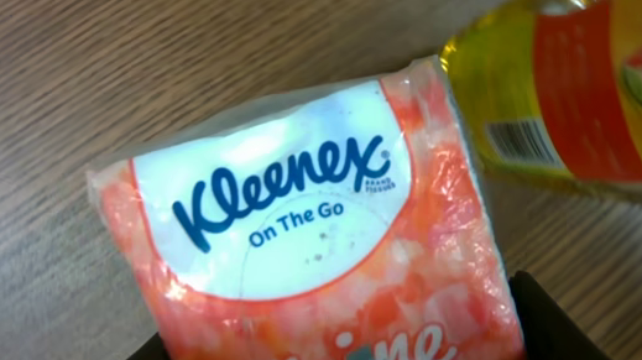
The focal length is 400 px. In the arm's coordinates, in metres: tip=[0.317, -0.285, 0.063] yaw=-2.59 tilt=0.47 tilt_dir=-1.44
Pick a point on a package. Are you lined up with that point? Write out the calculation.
Package: at (298, 220)
Going straight down, the gripper lands at: (365, 301)
Gap right in the picture ≈ -0.017 m
Gap up in the picture ≈ 0.027 m
Picture right, in the arm's axes = (cos(yaw), sin(yaw)) = (cos(-2.59), sin(-2.59)) = (-0.852, -0.524)
Picture up, in the arm's axes = (-sin(yaw), cos(yaw)) = (0.524, -0.852)
Move = gap right · picture right + gap up · picture up = -0.017 · (-0.852, -0.524) + 0.027 · (0.524, -0.852) = (0.029, -0.014) m
Goal = tip + move = (0.317, -0.285) + (0.029, -0.014) = (0.346, -0.299) m
Length of the move = √(0.029² + (-0.014)²) = 0.032 m
Lined up (within 0.02 m)? 0.032 ≥ 0.02, so no
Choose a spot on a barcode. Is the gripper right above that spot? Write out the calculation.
Barcode: at (521, 139)
Going straight down, the gripper lands at: (365, 301)
Gap right in the picture ≈ 0.049 m
Gap up in the picture ≈ 0.040 m
Picture right, in the arm's axes = (cos(yaw), sin(yaw)) = (cos(-2.59), sin(-2.59)) = (-0.852, -0.524)
Picture up, in the arm's axes = (-sin(yaw), cos(yaw)) = (0.524, -0.852)
Move = gap right · picture right + gap up · picture up = 0.049 · (-0.852, -0.524) + 0.040 · (0.524, -0.852) = (-0.021, -0.060) m
Goal = tip + move = (0.317, -0.285) + (-0.021, -0.060) = (0.296, -0.345) m
Length of the move = √((-0.021)² + (-0.060)²) = 0.064 m
Lined up (within 0.02 m)? 0.064 ≥ 0.02, so no
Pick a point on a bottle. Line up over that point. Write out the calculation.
Bottle: at (606, 72)
Going straight down, the gripper lands at: (365, 301)
Gap right in the picture ≈ 0.045 m
Gap up in the picture ≈ 0.052 m
Picture right, in the arm's axes = (cos(yaw), sin(yaw)) = (cos(-2.59), sin(-2.59)) = (-0.852, -0.524)
Picture up, in the arm's axes = (-sin(yaw), cos(yaw)) = (0.524, -0.852)
Move = gap right · picture right + gap up · picture up = 0.045 · (-0.852, -0.524) + 0.052 · (0.524, -0.852) = (-0.011, -0.068) m
Goal = tip + move = (0.317, -0.285) + (-0.011, -0.068) = (0.306, -0.353) m
Length of the move = √((-0.011)² + (-0.068)²) = 0.069 m
Lined up already (within 0.02 m)? 0.069 ≥ 0.02, so no
